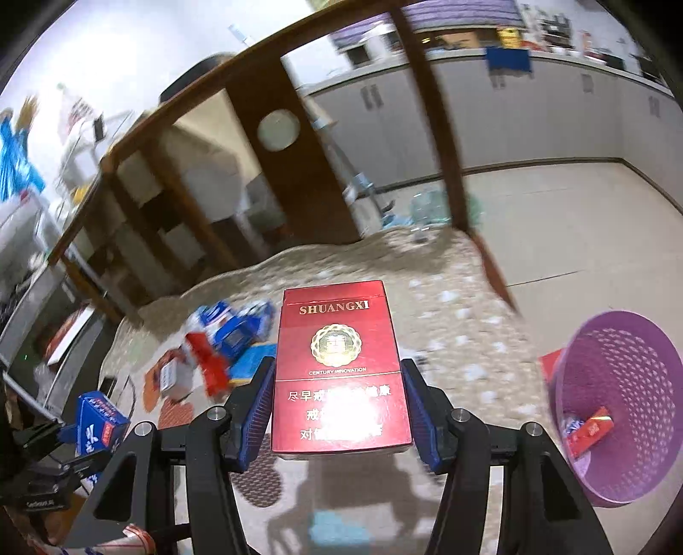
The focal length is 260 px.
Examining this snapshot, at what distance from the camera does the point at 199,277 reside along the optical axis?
43.8 cm

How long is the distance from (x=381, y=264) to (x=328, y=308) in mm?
246

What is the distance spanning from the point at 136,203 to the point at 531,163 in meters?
1.881

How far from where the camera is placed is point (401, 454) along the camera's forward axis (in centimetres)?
17.5

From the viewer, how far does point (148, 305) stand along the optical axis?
1.556 feet

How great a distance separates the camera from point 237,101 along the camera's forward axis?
0.818ft

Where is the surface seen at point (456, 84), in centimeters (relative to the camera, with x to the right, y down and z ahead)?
(63.8, -111.1, 94.4)

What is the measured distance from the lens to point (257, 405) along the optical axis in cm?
8.2

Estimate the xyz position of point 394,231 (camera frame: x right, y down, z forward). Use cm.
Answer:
(8.5, -9.2, 36.7)

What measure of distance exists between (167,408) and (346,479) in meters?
0.289

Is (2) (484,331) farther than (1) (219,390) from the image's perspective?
No

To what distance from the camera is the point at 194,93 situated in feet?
0.742

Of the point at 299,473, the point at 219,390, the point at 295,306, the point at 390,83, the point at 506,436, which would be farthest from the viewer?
the point at 390,83

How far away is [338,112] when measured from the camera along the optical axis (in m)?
1.179

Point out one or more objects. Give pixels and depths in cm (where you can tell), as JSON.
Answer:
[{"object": "purple bin", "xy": [623, 376]}, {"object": "red cigarette pack", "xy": [340, 367], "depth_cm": 10.6}]

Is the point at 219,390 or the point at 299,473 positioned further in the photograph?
the point at 219,390

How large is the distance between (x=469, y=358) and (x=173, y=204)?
0.423 meters

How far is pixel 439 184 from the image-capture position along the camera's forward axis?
1354 mm
